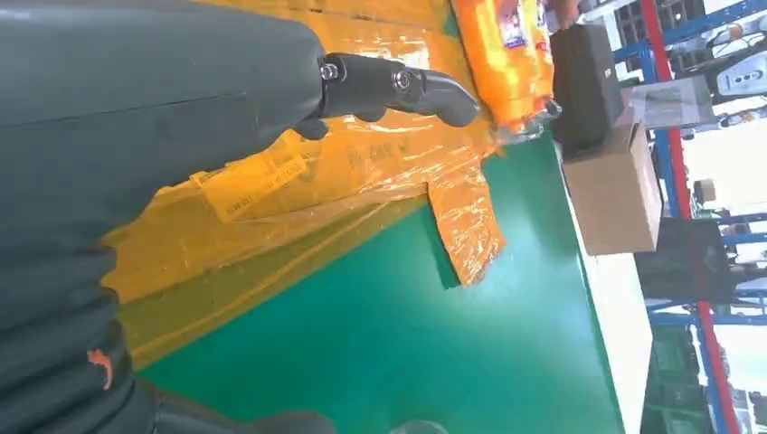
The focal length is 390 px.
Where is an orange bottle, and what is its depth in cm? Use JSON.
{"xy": [494, 26], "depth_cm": 49.2}
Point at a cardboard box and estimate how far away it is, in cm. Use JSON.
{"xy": [610, 176], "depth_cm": 70.8}
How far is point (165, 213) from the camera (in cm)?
19.9
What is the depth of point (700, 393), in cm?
211.4
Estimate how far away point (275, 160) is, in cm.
25.5
